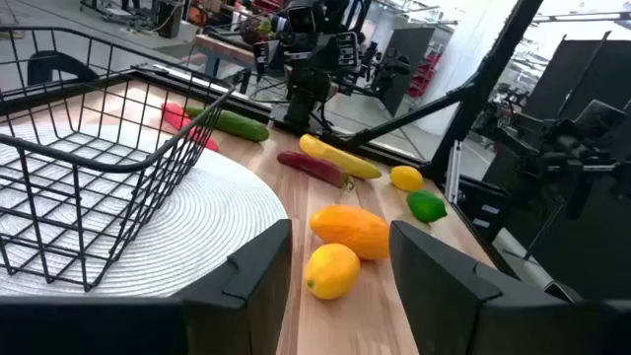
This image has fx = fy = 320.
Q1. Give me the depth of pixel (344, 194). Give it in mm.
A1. Looks like 547 millimetres.

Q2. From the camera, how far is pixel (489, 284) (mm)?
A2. Roughly 64 millimetres from the viewpoint.

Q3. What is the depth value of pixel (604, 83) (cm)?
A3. 236.7 centimetres or so.

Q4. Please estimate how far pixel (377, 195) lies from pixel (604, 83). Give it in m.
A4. They're about 2.811 metres apart.

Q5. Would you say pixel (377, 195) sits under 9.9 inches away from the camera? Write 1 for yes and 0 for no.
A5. 0

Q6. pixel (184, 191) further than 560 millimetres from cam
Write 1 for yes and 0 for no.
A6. 0

